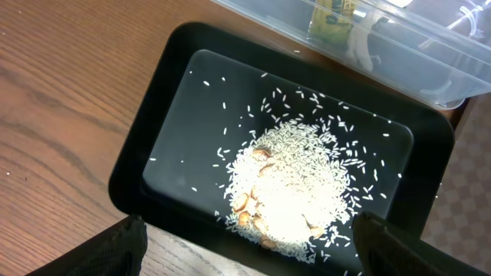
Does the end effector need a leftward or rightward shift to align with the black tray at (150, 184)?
Left
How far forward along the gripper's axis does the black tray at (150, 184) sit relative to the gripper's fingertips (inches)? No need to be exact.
6 in
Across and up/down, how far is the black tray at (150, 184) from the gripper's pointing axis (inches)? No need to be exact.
Left by 4 in / down by 3 in
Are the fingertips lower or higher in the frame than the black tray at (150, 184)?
Lower
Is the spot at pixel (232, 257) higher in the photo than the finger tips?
No
